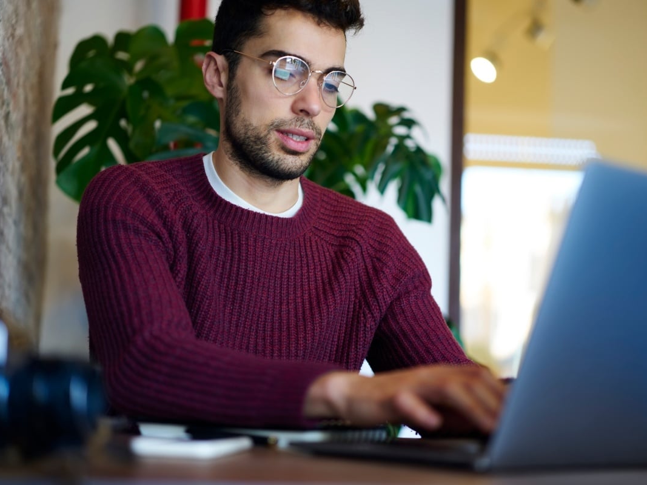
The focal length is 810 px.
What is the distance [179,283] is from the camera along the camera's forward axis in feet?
4.49

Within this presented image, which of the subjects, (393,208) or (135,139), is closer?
(135,139)

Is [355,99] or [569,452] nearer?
[569,452]

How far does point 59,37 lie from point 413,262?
1915 millimetres

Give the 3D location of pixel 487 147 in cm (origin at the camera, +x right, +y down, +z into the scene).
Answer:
(72, -42, 354)

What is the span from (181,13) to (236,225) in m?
1.63

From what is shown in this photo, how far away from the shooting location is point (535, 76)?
3.68 metres

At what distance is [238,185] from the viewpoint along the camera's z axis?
154 cm

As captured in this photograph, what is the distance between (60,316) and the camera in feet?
9.18

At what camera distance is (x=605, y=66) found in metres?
3.72

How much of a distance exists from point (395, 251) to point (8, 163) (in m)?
0.88

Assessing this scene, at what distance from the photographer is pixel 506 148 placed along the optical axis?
142 inches

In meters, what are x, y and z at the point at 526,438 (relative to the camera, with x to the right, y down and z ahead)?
(0.14, 0.14, 0.57)

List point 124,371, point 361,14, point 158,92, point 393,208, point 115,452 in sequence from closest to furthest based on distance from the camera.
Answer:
point 115,452 < point 124,371 < point 361,14 < point 158,92 < point 393,208

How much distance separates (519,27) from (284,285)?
8.64 feet

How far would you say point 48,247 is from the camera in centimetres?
277

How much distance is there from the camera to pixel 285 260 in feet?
4.85

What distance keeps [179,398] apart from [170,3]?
2.43 metres

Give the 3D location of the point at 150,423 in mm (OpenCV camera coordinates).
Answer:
(-203, 213, 955)

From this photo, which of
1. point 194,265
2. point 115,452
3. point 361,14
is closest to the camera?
point 115,452

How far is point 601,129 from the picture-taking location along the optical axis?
3719 mm

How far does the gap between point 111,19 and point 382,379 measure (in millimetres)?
2509
